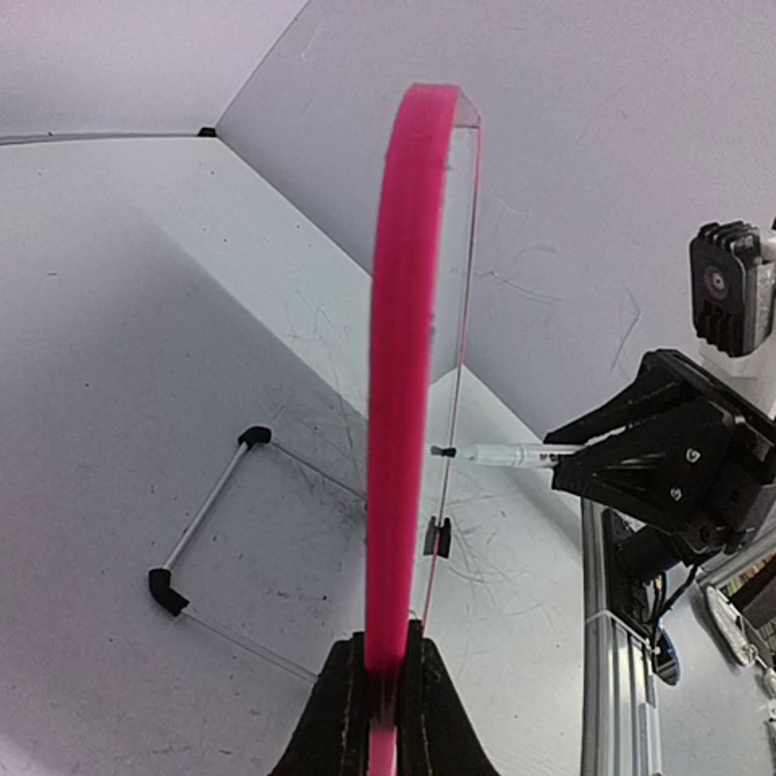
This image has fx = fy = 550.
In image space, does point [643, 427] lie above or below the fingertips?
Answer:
Above.
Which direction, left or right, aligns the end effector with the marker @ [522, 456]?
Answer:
Right.
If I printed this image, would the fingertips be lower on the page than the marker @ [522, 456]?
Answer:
Yes.
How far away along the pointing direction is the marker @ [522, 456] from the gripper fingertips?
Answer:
Approximately 122mm.
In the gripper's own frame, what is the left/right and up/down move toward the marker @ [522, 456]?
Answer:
54mm to the right / 36mm down.
